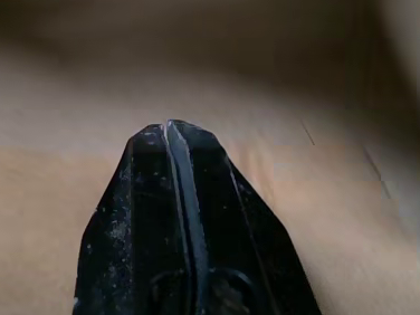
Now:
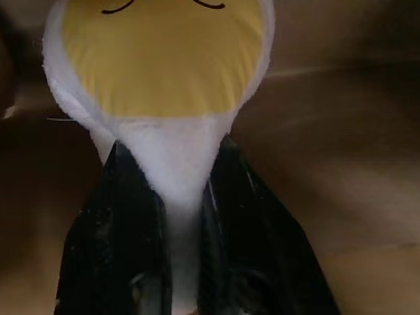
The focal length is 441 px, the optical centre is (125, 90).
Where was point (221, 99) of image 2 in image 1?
moved
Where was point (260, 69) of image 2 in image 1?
moved
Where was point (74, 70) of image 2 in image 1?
moved
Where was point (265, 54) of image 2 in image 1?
moved
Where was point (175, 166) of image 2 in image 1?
moved
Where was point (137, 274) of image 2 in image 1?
on the gripper
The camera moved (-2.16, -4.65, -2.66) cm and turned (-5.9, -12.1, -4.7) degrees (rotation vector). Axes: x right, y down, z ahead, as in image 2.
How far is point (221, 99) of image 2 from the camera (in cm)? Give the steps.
Match in image 1: it moved, so can't triangulate
Depth ≈ 7.5 cm
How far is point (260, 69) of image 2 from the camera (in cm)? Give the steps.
Match in image 1: it moved, so can't triangulate
Depth ≈ 8.5 cm
